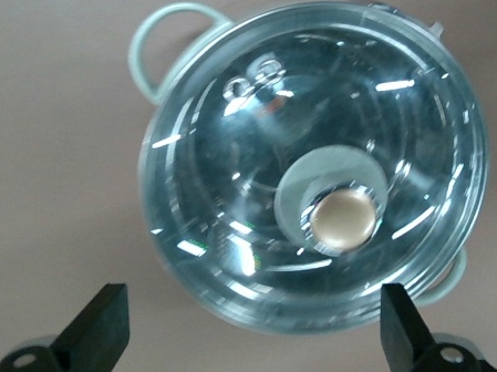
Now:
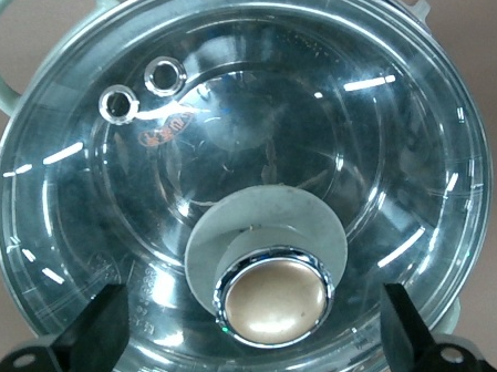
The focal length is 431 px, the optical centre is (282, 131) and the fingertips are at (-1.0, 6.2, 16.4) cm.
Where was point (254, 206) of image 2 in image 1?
[326, 159]
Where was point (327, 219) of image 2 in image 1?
[374, 171]
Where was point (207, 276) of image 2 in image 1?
[293, 208]
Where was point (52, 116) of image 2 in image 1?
[192, 97]
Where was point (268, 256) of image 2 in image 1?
[342, 186]
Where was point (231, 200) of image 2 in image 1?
[311, 155]
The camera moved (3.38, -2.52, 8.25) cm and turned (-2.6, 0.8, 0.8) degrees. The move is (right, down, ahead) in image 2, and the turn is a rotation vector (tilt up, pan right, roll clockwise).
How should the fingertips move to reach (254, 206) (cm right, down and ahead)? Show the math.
Match in image 1: (326, 159)
Lens distortion: small
Corrected for the turn = (326, 159) rotated by (2.6, -0.8, -0.8) degrees = (320, 139)
Shift in y = 139 - 206 = -67 px
Pixels from centre = 139 - 131 = 8 px
Depth = (focal length * move down - pixels from centre * move ahead) / shift = (431 * (-2.52) - 8 * 8.25) / (-67) = (-1086.12 - 66) / (-67) = -1152.12 / (-67) = 17.2 cm
Right of the camera = (x - centre x) * depth / focal length = (254 - 282) * 17.2 / 431 = -1.1 cm
Down from the camera = (y - centre y) * depth / focal length = (206 - 131) * 17.2 / 431 = 3.0 cm
From the fingertips = (right, down, depth) - fingertips = (-1.1, 3.0, 17.2) - (-1.0, 6.2, 16.4) = (-0.1, -3.2, 0.8) cm
Would closing now pinch that exact spot? no
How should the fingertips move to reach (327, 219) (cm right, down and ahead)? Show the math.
Match in image 1: (374, 171)
Lens distortion: small
Corrected for the turn = (374, 171) rotated by (2.6, -0.8, -0.8) degrees = (368, 150)
Shift in y = 150 - 219 = -69 px
Pixels from centre = 150 - 131 = 19 px
Depth = (focal length * move down - pixels from centre * move ahead) / shift = (431 * (-2.52) - 19 * 8.25) / (-69) = (-1086.12 - 156.75) / (-69) = -1242.87 / (-69) = 18.0 cm
Right of the camera = (x - centre x) * depth / focal length = (327 - 282) * 18.0 / 431 = 1.9 cm
Down from the camera = (y - centre y) * depth / focal length = (219 - 131) * 18.0 / 431 = 3.7 cm
From the fingertips = (right, down, depth) - fingertips = (1.9, 3.7, 18.0) - (-1.0, 6.2, 16.4) = (2.9, -2.5, 1.6) cm
Would closing now pinch that exact spot? no
